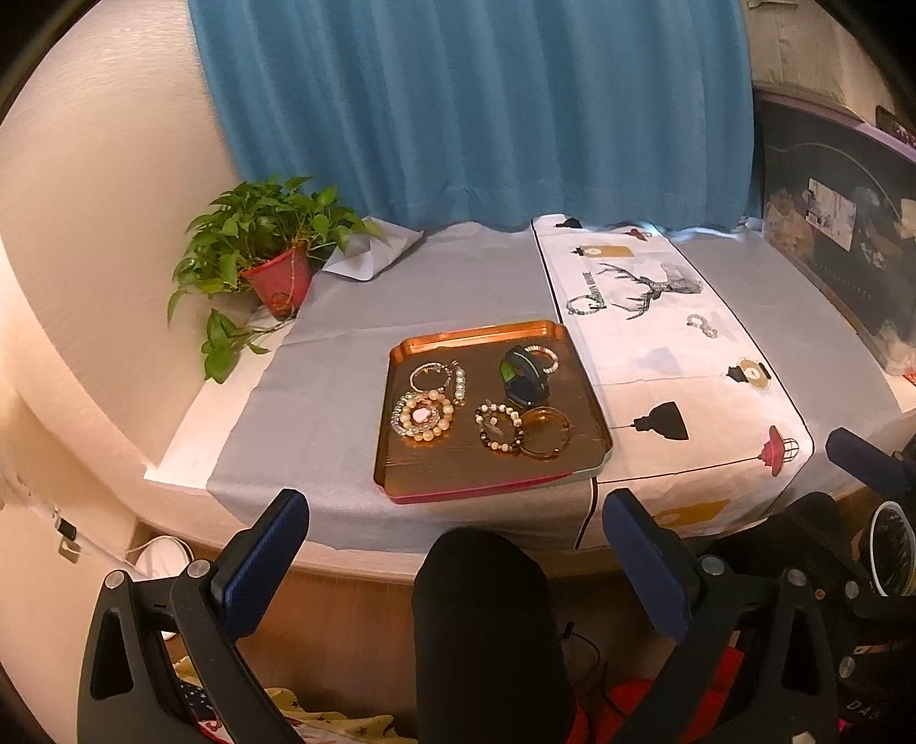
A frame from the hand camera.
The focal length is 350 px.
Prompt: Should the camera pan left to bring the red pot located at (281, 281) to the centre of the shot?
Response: yes

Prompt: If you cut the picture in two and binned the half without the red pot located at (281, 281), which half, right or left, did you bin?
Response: right

